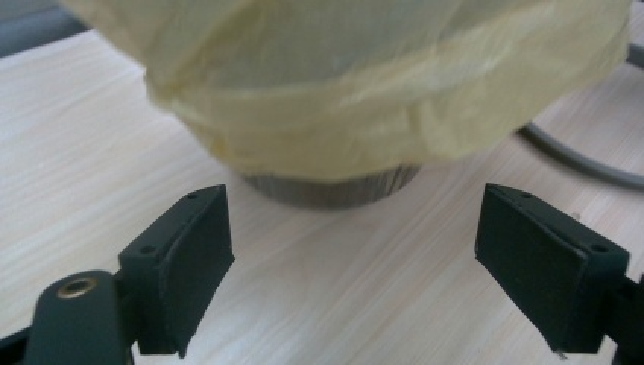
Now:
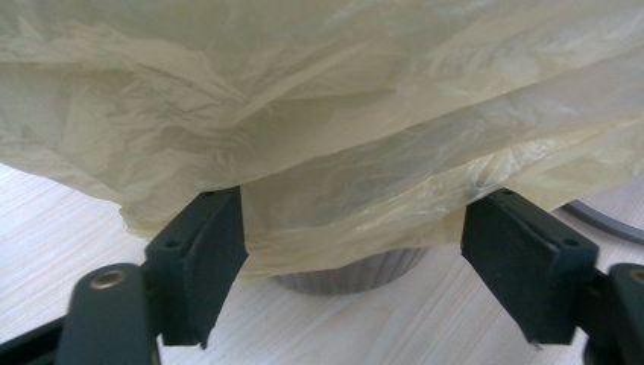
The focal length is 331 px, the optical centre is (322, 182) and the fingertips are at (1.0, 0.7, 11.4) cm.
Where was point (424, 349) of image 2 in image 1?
[404, 260]
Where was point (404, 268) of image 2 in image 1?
[392, 189]
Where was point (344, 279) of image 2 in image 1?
[333, 196]
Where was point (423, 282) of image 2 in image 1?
[408, 202]
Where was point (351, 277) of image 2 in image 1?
[341, 194]
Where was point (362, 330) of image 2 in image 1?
[345, 243]
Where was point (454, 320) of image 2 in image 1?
[436, 236]
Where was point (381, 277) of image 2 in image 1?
[369, 196]
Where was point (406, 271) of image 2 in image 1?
[393, 192]
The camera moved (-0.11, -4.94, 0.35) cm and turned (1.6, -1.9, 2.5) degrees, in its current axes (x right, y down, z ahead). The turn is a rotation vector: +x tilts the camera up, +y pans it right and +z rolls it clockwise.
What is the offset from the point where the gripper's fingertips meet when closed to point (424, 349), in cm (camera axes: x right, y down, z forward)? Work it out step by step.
In image 1: (404, 260)
Lens distortion: small
Corrected for the turn = (404, 260) rotated by (-1.6, 1.9, -2.5) degrees = (420, 267)
Disparity in y = 267 - 349 = -82 px
Pixels from centre = 267 - 182 = 85 px
Depth = (focal length * move down - pixels from centre * move ahead) / disparity = (331 * (-4.94) - 85 * 0.35) / (-82) = (-1635.14 - 29.75) / (-82) = -1664.89 / (-82) = 20.3 cm
Right of the camera = (x - centre x) * depth / focal length = (424 - 322) * 20.3 / 331 = 6.3 cm
Down from the camera = (y - centre y) * depth / focal length = (349 - 182) * 20.3 / 331 = 10.2 cm
Offset = (right, down, depth) - fingertips = (6.3, 10.2, 20.3) - (1.0, 0.7, 11.4) = (5.3, 9.5, 8.9) cm
Would the fingertips close on that exact spot? no
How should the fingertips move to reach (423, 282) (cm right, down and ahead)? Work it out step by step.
In image 1: (408, 202)
Lens distortion: small
Corrected for the turn = (408, 202) rotated by (-1.6, 1.9, -2.5) degrees = (421, 207)
Disparity in y = 207 - 282 = -75 px
Pixels from centre = 207 - 182 = 25 px
Depth = (focal length * move down - pixels from centre * move ahead) / disparity = (331 * (-4.94) - 25 * 0.35) / (-75) = (-1635.14 - 8.75) / (-75) = -1643.89 / (-75) = 21.9 cm
Right of the camera = (x - centre x) * depth / focal length = (423 - 322) * 21.9 / 331 = 6.7 cm
Down from the camera = (y - centre y) * depth / focal length = (282 - 182) * 21.9 / 331 = 6.6 cm
Offset = (right, down, depth) - fingertips = (6.7, 6.6, 21.9) - (1.0, 0.7, 11.4) = (5.7, 5.9, 10.5) cm
Would the fingertips close on that exact spot? no
